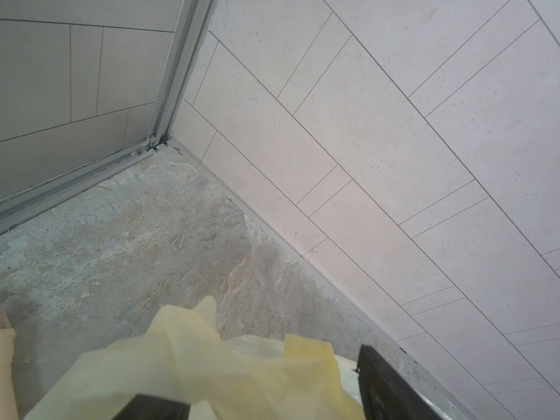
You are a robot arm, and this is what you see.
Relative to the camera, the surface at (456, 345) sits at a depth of 516 mm.
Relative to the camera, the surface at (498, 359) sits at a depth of 493 mm.
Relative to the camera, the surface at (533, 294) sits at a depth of 405 mm.
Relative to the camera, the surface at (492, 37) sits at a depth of 287 mm.
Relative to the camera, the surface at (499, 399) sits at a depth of 540 mm.
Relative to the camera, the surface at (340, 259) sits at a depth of 516 mm.
